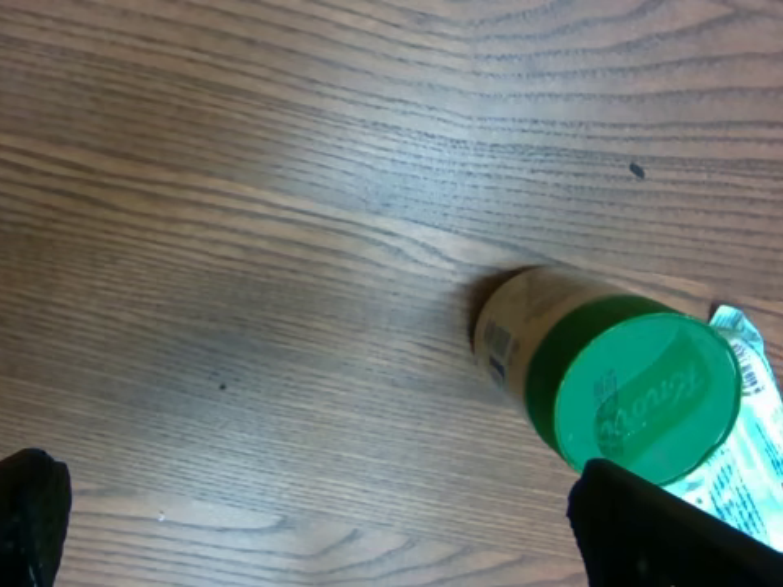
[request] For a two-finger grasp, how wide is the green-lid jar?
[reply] Around 63 millimeters, I'd say.
